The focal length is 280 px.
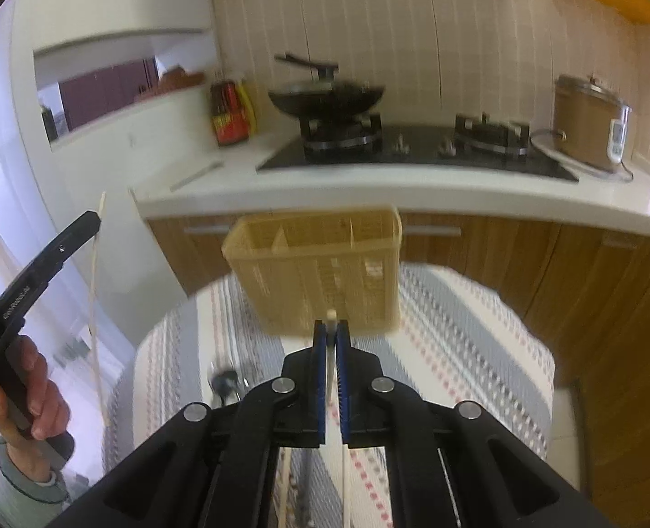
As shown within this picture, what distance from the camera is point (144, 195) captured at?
620 millimetres

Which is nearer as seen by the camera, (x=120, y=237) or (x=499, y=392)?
(x=499, y=392)

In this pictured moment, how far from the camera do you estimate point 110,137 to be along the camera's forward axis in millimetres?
490

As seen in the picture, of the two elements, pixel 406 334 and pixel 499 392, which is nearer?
pixel 499 392

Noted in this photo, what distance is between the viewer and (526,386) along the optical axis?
0.238m

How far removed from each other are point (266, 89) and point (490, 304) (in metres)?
1.020

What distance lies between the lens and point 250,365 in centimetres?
33.8

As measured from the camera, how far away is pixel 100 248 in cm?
51.1

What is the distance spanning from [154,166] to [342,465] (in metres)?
0.814

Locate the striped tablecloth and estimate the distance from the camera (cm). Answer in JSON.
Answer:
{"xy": [446, 354], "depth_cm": 30.0}

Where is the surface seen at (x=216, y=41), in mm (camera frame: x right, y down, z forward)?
(-426, -859, 768)

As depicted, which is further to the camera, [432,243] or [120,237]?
[120,237]

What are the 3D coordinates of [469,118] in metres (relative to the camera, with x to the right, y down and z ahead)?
(0.385, -0.391, 0.603)

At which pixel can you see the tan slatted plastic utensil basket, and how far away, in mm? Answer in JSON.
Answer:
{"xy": [318, 272], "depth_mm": 282}

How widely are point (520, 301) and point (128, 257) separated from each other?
98.1cm

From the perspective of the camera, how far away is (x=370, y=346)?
333 millimetres

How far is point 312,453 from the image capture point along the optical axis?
9.49 inches

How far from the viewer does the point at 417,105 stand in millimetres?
824

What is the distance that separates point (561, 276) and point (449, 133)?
492 millimetres
